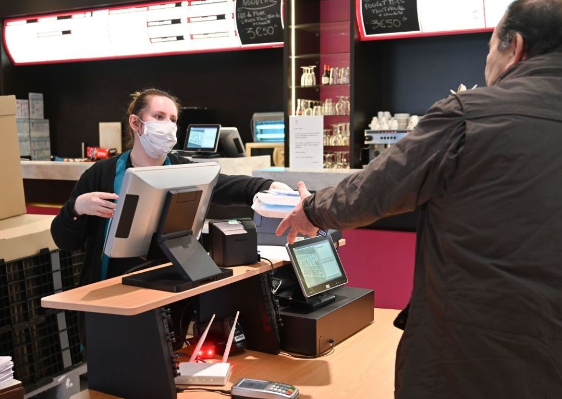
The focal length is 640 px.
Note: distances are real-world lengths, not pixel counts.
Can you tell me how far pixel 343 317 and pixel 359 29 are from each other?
3909 millimetres

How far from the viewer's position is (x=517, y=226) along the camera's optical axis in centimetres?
138

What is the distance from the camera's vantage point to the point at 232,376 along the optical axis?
2055 millimetres

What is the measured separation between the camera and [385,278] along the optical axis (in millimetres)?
3137

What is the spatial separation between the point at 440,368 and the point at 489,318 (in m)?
0.16

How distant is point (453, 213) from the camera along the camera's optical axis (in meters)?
1.44

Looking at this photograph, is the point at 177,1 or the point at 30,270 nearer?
the point at 30,270

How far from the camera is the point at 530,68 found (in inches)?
56.7

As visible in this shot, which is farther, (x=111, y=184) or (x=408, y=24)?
(x=408, y=24)

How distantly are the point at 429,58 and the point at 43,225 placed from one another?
4.17 m

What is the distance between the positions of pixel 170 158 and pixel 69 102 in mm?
5874

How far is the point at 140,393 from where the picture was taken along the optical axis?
1.83 meters

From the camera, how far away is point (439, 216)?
57.8 inches

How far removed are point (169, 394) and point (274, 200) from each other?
72 cm

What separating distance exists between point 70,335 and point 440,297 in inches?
92.9

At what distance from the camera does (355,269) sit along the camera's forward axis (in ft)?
10.6

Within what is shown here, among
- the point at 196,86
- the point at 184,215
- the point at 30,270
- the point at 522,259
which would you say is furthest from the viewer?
the point at 196,86

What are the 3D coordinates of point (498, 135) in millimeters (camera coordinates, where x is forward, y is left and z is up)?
(1382, -467, 138)

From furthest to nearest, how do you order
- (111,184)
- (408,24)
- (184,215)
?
(408,24) > (111,184) > (184,215)

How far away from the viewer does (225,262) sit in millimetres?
2106

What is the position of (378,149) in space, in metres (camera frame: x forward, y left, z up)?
(5.76, -0.87, 0.45)

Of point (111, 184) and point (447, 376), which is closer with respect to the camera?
point (447, 376)

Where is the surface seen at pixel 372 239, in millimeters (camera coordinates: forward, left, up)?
(3175, -453, -199)
